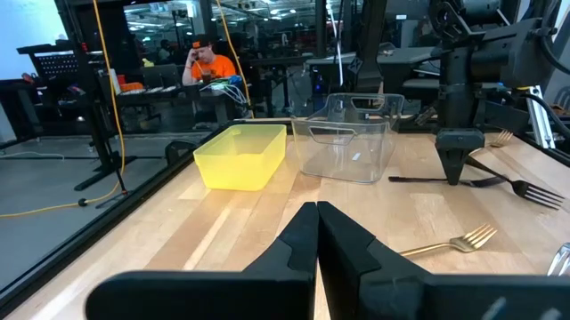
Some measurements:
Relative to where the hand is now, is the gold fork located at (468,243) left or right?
Right

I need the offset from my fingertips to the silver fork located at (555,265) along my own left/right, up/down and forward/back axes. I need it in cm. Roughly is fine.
25 cm right; 13 cm down; 13 cm forward

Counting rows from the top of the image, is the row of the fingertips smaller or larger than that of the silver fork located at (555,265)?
Smaller

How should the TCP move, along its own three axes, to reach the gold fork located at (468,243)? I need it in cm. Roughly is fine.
20 cm right; 15 cm down; 18 cm forward

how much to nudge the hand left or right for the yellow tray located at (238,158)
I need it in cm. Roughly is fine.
9 cm left

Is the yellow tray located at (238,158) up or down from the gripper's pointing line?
Down

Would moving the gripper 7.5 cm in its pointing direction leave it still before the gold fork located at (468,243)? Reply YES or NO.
YES

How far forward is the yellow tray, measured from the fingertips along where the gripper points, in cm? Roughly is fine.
34 cm

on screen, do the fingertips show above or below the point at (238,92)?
Below

